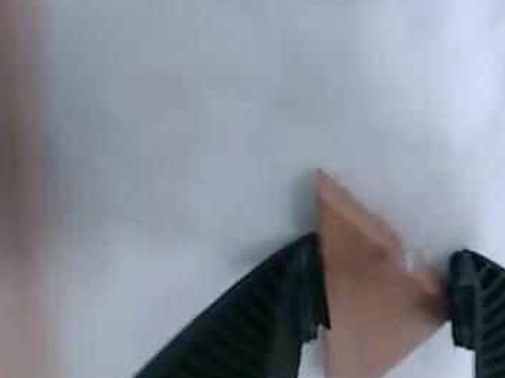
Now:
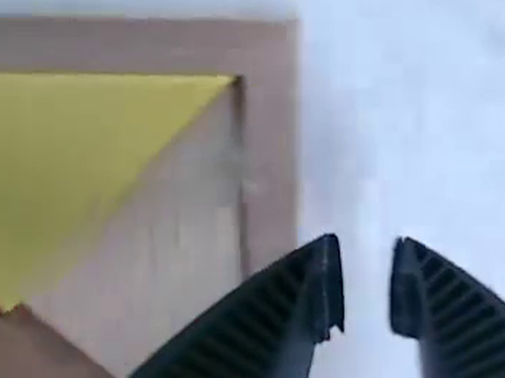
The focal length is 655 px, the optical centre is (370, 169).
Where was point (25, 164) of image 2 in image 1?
out of view
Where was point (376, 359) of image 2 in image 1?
[100, 361]
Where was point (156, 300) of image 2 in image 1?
out of view
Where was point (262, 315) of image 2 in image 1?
on the gripper
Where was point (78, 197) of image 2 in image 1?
out of view
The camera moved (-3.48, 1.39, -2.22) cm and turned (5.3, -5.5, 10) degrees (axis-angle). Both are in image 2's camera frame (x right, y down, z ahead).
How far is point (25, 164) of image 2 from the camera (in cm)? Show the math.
Match in image 1: out of view, so can't triangulate
Depth by eye ≈ 13.8 cm
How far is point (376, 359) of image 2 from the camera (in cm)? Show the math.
Match in image 1: (100, 361)
Lens distortion: small
Without the rotation = (100, 361) rotated by (-5.3, 5.5, -10) degrees = (205, 461)
Disparity in x = 205 - 376 = -171 px
Pixels from centre = 205 - 370 = -165 px
Depth = (focal length * move right - pixels from centre * move ahead) / disparity = (655 * (-3.48) - (-165) * (-2.22)) / (-171) = (-2279.4 - 366.3) / (-171) = -2645.7 / (-171) = 15.5 cm
